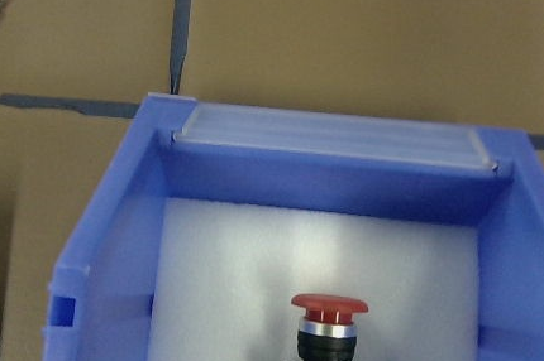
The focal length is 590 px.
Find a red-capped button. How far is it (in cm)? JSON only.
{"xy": [325, 309], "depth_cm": 28.1}
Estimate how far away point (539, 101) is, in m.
0.354
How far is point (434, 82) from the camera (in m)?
0.357
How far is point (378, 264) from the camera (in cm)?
31.6
